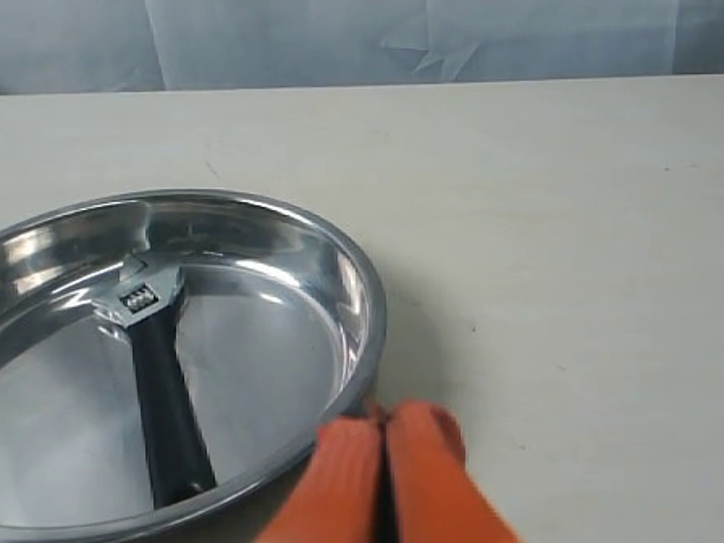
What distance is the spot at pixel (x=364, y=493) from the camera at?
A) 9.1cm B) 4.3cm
A) 9.1cm
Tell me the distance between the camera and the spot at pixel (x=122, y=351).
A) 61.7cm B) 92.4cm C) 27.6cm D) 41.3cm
D) 41.3cm
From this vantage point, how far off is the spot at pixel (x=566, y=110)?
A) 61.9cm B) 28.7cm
A) 61.9cm
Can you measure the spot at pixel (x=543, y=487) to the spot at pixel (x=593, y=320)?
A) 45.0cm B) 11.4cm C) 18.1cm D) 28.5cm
B) 11.4cm
